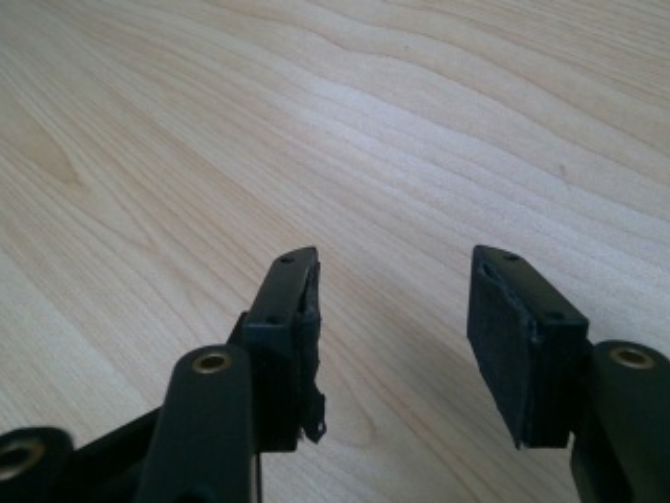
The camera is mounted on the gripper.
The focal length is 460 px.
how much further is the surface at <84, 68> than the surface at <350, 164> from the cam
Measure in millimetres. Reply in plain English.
In this image, the surface at <84, 68> is behind the surface at <350, 164> by roughly 48 mm.
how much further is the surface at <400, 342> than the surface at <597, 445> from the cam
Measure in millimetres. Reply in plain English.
In this image, the surface at <400, 342> is behind the surface at <597, 445> by roughly 74 mm.
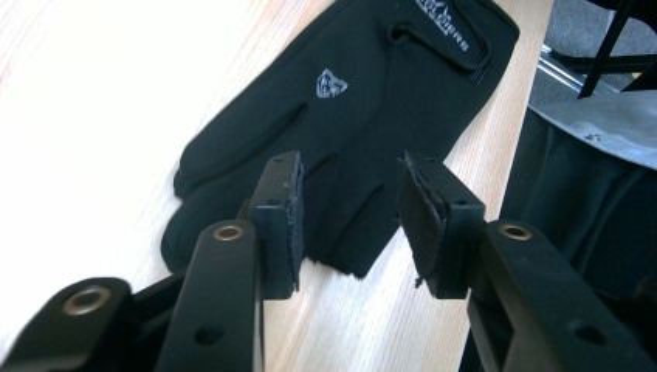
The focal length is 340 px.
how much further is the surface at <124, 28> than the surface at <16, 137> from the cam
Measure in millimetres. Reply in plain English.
In this image, the surface at <124, 28> is behind the surface at <16, 137> by roughly 23 mm.
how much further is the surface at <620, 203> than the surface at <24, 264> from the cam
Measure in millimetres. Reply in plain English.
In this image, the surface at <620, 203> is behind the surface at <24, 264> by roughly 82 mm.
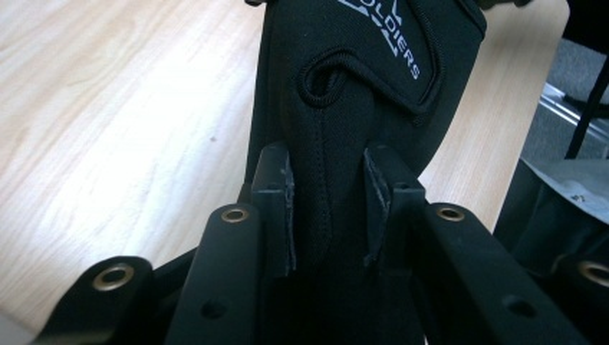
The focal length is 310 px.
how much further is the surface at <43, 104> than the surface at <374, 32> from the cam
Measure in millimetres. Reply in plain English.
In this image, the surface at <43, 104> is behind the surface at <374, 32> by roughly 141 mm.
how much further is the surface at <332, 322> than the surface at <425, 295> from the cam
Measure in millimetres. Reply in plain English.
In this image, the surface at <332, 322> is behind the surface at <425, 295> by roughly 26 mm.
